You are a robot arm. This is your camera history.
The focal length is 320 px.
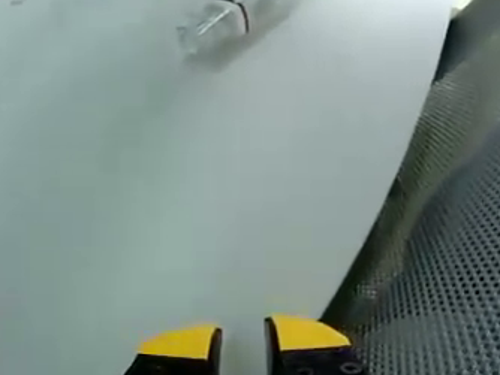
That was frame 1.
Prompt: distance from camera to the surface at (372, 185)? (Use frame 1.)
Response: Around 15.5 cm.

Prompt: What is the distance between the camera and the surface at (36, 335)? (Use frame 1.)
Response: Around 13.5 cm.

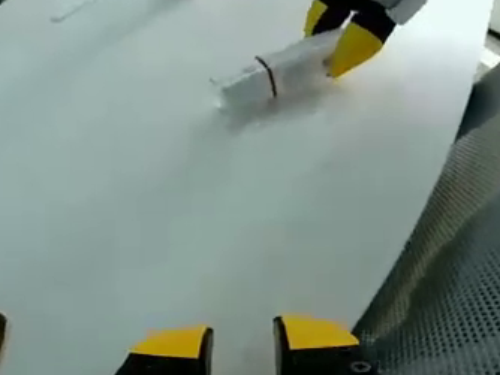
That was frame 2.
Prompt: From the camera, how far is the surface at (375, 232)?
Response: Around 17.2 cm.

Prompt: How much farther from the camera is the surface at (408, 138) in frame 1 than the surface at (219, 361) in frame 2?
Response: 2.3 cm.

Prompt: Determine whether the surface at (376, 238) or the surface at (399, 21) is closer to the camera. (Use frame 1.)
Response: The surface at (376, 238).

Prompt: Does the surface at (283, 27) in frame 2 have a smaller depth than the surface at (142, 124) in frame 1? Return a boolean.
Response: False

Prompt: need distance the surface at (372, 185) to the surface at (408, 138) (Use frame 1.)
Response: Around 4.0 cm.

